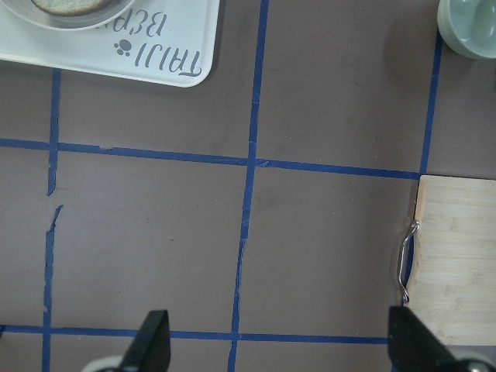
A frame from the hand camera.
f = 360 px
What translation, sideways and vertical only, points the jaws at the bread near (66,11)? Answer in a sentence. -> Depth aside, aligning with the bread near (66,11) needs a move of 22.5 cm left and 23.0 cm up.
Does the end effector need a leftward or rightward shift to align with the cutting board near (452,283)? Answer in a sentence. -> The lateral correction needed for the cutting board near (452,283) is to the right.
If we only count the gripper's forward direction, how far is the bread near (66,11) from the fingertips? Answer in a sentence. -> The along-axis distance from the fingertips to the bread near (66,11) works out to 28.0 cm.
